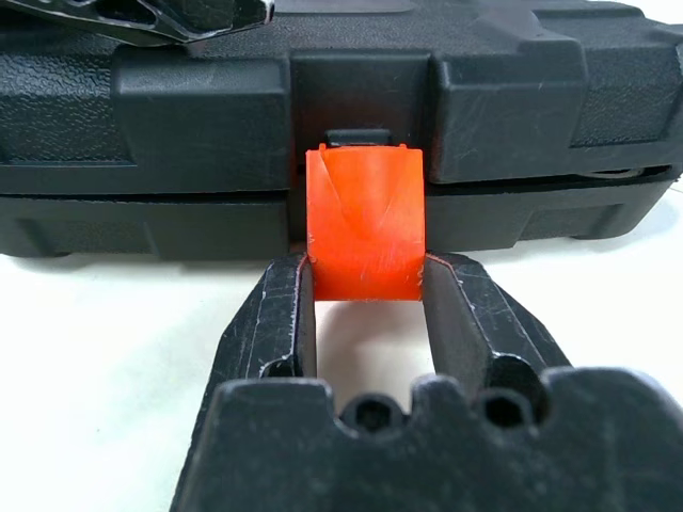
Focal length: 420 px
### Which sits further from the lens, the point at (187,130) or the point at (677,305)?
the point at (677,305)

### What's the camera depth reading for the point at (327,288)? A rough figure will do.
10 cm

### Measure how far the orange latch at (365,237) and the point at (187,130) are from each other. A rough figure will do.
5 cm

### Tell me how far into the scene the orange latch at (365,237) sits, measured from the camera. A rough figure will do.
10 cm

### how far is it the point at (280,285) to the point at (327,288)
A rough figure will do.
2 cm

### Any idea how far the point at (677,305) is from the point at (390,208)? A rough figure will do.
11 cm

